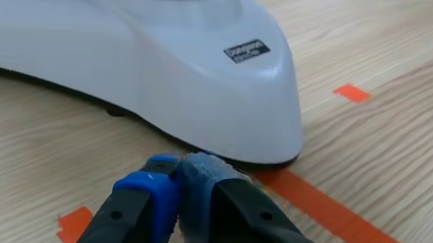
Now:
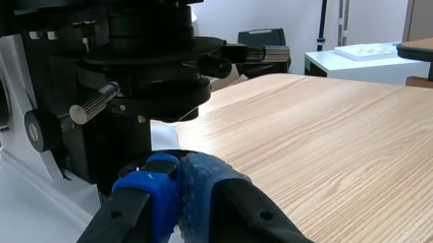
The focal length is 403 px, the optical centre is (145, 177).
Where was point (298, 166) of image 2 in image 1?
[292, 14]
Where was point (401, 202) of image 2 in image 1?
[381, 52]
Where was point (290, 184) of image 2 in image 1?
[283, 27]
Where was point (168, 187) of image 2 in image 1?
on the gripper
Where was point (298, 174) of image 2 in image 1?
[291, 20]
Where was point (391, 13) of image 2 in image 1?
out of view
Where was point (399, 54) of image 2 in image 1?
out of view
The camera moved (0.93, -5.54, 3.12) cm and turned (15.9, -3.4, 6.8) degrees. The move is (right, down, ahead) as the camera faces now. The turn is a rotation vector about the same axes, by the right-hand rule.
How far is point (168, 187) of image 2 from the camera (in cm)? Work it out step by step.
Same point in image 1: it moves with the camera, so can't triangulate
Estimated depth ≈ 11.1 cm
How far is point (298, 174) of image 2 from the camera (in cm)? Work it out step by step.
Same point in image 1: (291, 20)
Lens distortion: small
Corrected for the turn = (291, 20) rotated by (-15.9, 3.4, -6.8) degrees = (295, 120)
Shift in y = 120 - 174 = -54 px
Pixels from centre = 120 - 177 = -57 px
Depth = (focal length · move down - pixels from centre · move ahead) / shift = (403 · (-5.54) - (-57) · 3.12) / (-54) = (-2232.62 - (-177.84)) / (-54) = -2054.78 / (-54) = 38.1 cm
